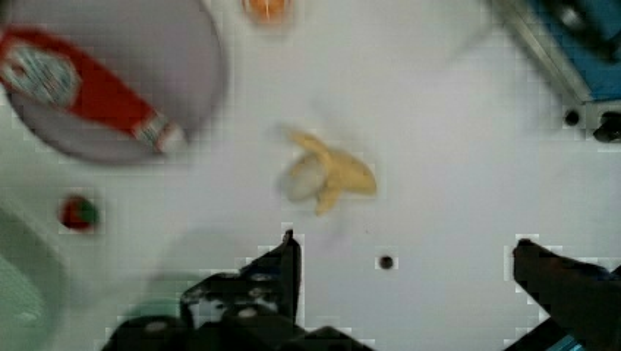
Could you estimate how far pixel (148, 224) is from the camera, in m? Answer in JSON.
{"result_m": 0.55}
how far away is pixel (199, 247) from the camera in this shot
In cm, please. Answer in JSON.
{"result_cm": 55}
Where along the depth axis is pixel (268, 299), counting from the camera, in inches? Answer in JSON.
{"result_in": 4}
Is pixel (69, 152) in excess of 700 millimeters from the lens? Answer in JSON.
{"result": false}
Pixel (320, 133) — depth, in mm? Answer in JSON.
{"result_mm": 561}
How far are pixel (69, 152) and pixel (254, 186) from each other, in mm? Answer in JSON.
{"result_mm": 215}
